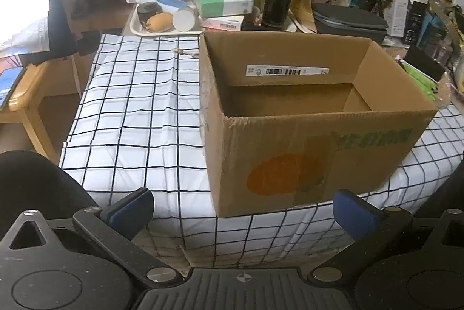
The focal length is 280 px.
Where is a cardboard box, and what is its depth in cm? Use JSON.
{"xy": [303, 117], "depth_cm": 23.8}
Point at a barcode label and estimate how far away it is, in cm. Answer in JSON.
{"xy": [251, 69], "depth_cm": 37.9}
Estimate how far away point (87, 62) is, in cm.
92.8
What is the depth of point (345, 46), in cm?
38.6
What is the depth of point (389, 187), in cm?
41.2
